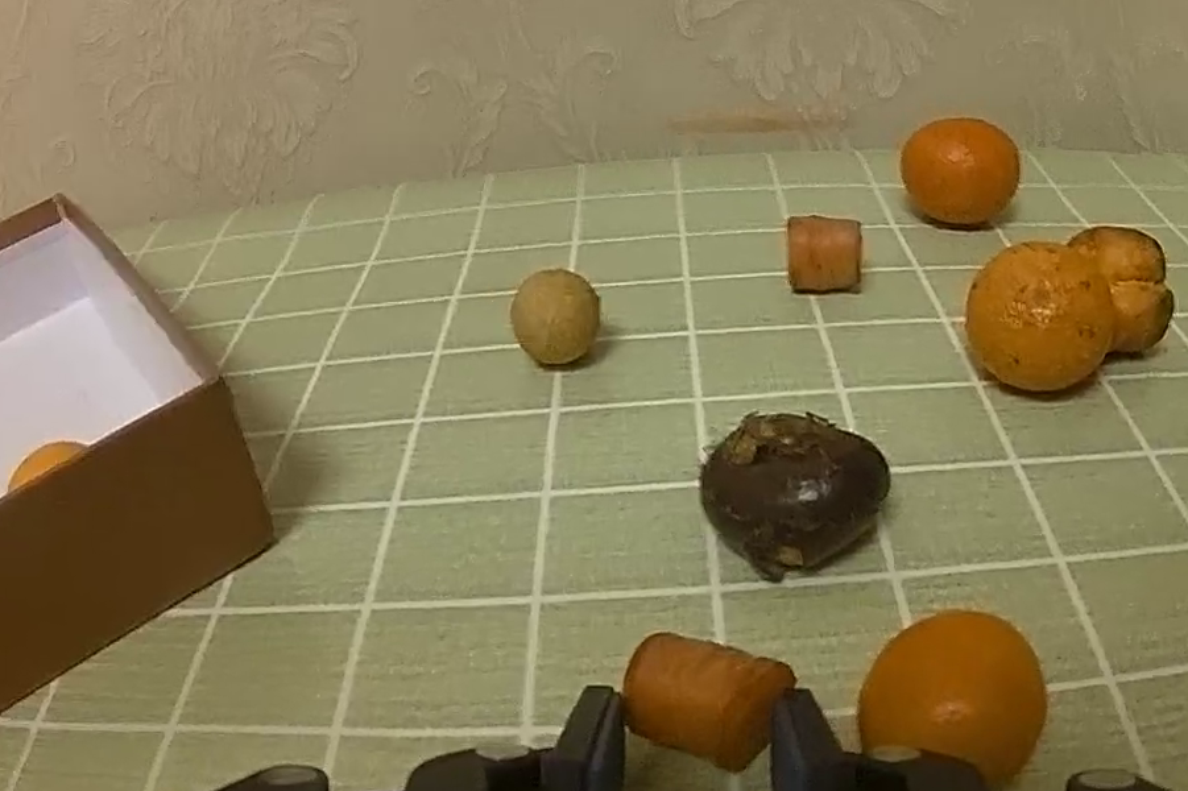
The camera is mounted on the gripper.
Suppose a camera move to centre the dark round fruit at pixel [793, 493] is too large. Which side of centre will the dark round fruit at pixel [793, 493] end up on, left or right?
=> left
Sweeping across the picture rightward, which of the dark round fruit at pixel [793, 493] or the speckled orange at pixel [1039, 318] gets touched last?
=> the speckled orange
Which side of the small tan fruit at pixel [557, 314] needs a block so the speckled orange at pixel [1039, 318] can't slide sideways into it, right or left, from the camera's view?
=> right
